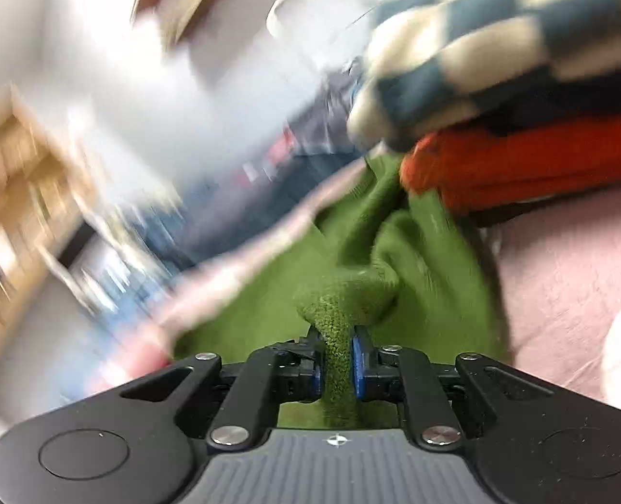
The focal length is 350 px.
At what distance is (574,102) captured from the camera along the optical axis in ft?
0.464

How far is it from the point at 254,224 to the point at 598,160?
133.3 centimetres

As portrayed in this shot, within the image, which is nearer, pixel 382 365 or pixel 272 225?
pixel 382 365

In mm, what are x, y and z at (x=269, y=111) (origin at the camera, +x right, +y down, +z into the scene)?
(-240, -779, 1893)

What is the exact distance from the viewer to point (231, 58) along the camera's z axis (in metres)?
1.692

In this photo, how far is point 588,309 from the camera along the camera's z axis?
13.2 centimetres

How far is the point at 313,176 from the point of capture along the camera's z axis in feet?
3.699

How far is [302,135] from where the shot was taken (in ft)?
3.438

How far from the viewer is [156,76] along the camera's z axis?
1.995 meters

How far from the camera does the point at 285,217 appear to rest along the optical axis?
1.325 metres

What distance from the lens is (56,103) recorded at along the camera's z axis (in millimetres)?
2325

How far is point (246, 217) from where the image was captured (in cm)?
142.1

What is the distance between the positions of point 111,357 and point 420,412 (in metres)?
1.194

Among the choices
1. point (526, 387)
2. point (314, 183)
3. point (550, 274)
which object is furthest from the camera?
point (314, 183)

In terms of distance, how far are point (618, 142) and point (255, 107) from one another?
6.503ft

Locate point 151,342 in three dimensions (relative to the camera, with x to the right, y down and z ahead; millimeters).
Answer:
(-469, 267, 958)

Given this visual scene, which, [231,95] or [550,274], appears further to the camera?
[231,95]

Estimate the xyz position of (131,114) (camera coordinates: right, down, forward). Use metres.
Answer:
(-1.397, -1.036, 2.370)

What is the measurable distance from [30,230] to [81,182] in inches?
15.78

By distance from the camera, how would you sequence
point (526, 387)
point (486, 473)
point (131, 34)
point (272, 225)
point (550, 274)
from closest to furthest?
point (486, 473), point (526, 387), point (550, 274), point (272, 225), point (131, 34)

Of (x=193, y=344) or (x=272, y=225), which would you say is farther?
(x=272, y=225)

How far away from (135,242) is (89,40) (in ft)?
5.759

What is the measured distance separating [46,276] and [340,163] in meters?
1.553
